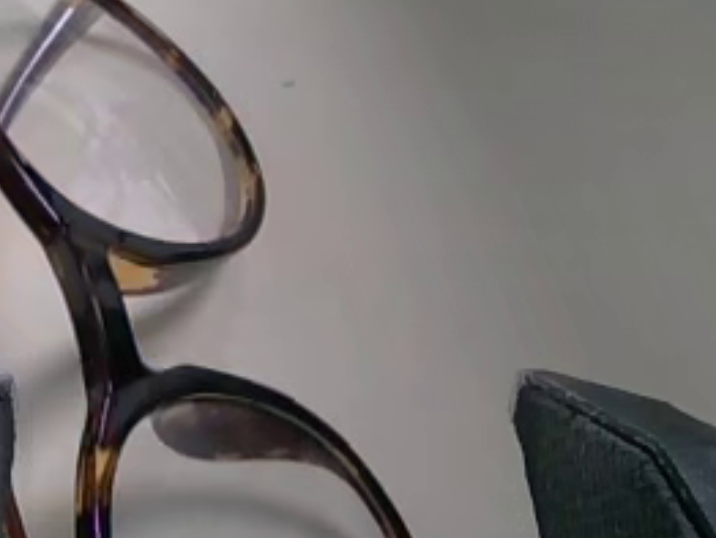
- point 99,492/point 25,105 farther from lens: Point 25,105
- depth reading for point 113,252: 0.134 m
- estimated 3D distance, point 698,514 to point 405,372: 0.071 m
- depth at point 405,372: 0.144 m
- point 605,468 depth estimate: 0.088 m
